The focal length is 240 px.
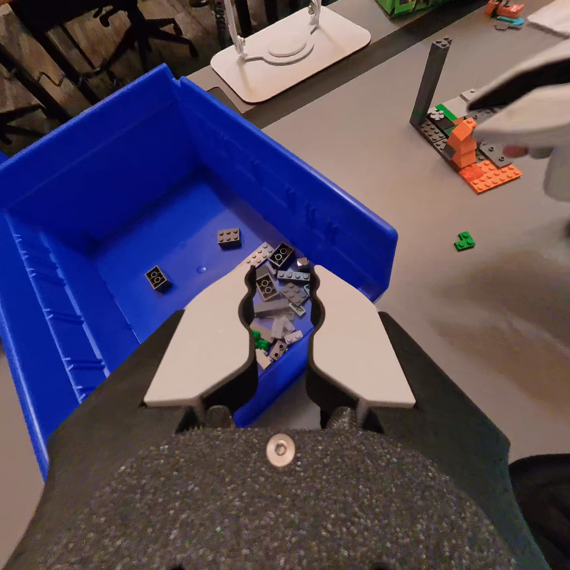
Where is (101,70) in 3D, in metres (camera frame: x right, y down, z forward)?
(-1.341, -1.565, 1.747)

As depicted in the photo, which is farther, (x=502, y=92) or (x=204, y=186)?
(x=204, y=186)

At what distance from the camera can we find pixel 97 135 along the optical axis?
0.765ft

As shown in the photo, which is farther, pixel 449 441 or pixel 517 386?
pixel 517 386

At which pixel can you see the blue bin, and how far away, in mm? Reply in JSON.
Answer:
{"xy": [101, 172], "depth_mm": 254}

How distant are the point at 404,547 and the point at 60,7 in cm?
181.4

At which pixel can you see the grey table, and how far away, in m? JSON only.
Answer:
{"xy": [354, 145], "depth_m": 0.297}

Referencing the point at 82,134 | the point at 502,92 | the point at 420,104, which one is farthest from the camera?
the point at 420,104

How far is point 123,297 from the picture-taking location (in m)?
0.262

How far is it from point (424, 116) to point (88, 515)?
0.391m

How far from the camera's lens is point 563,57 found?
0.365 feet

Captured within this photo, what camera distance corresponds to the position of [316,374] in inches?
2.77

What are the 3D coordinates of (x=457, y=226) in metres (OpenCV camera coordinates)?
(0.173, -0.059, 0.239)

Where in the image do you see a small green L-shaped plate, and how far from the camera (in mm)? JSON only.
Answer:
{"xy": [464, 241], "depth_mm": 230}

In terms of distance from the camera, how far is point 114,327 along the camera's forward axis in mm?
226

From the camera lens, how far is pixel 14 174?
213 mm

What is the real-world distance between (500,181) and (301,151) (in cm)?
21.9

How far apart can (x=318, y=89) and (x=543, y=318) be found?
38.0 centimetres

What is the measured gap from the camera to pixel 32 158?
21.4cm

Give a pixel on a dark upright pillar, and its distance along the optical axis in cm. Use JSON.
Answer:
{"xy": [432, 80], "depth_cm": 24.8}

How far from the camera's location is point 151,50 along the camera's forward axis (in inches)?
67.89
